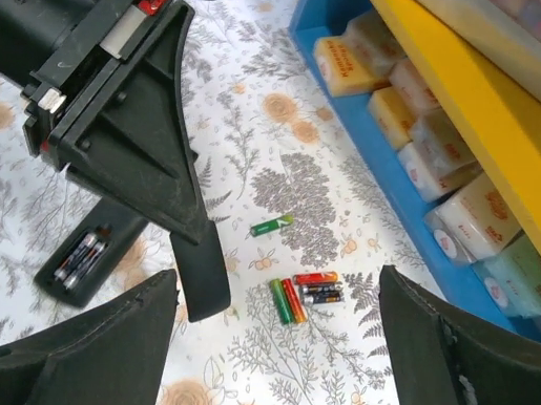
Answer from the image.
Estimate the distance from the camera to the spot at [190, 32]. In mm, please. Roughly is fine. Format: JSON
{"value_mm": 494}
distance camera the spot at [455, 396]
In mm, please. Roughly is fine. Format: JSON
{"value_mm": 82}
depth of the spot at [423, 129]
In mm, please. Roughly is fine. Format: JSON
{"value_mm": 437}
Checking: how far is the spot at [74, 310] from my camera right now, in mm? Roughly is fine. Format: JSON
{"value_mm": 340}
Has the spot at [469, 114] got more than 530 mm of space between it and the camera? Format: JSON
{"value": false}
how far away is the spot at [56, 283] from the camera in this shot
In mm, please. Roughly is fine. Format: JSON
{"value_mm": 328}
Where along the depth axis is the spot at [528, 120], counting from the camera, in mm? Roughly is fine. Format: JSON
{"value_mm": 366}
